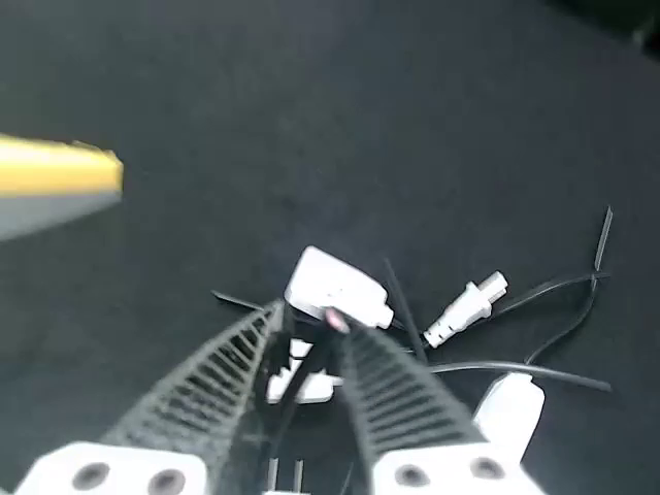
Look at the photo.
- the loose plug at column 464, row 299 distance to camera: 25.8cm
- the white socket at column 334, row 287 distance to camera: 25.4cm
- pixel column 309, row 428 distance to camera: 24.2cm
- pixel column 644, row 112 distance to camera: 31.8cm
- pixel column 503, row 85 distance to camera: 32.9cm
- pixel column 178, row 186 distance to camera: 30.1cm
